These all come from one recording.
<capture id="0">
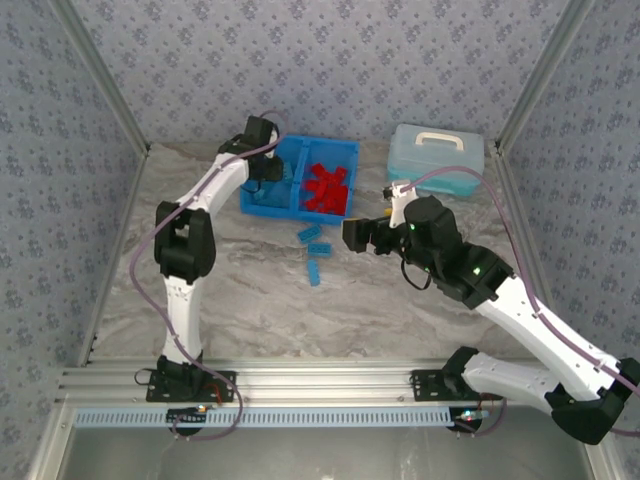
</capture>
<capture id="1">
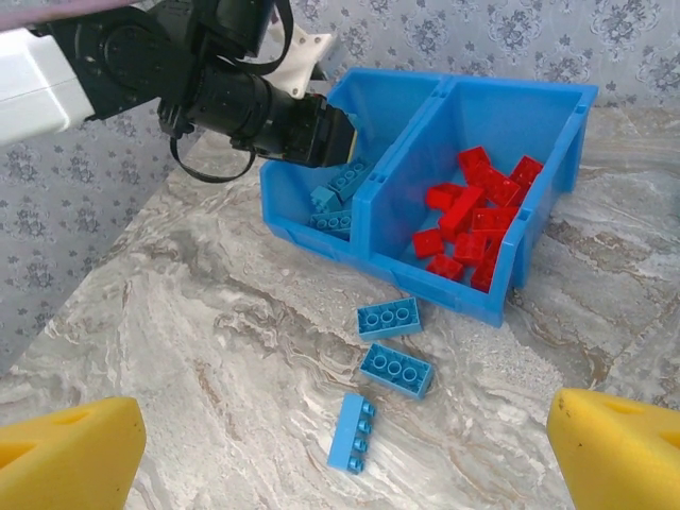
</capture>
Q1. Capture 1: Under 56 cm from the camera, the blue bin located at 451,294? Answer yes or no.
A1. Yes.

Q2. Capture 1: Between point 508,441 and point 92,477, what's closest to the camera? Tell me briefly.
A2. Point 92,477 is nearer.

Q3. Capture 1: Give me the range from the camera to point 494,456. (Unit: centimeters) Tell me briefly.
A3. Its depth is about 34.6 cm.

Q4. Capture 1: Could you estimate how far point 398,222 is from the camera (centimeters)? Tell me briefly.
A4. That's 46.1 cm.

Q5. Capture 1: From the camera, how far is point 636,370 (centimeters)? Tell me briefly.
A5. Looks like 34.8 cm.

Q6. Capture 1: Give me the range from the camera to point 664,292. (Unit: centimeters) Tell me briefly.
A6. Estimated at 37.7 cm.

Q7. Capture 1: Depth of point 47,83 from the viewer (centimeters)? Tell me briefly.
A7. About 23.8 cm.

